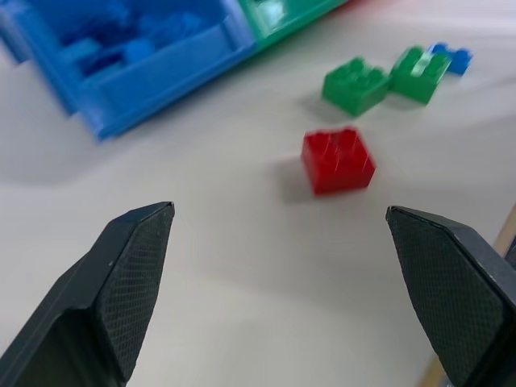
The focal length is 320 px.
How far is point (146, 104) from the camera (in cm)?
19.3
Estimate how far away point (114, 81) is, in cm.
18.5
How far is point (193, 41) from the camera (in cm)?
20.7
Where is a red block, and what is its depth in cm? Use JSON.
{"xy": [339, 164], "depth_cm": 17.2}
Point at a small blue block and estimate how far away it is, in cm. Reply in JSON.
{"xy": [139, 50], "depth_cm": 20.4}
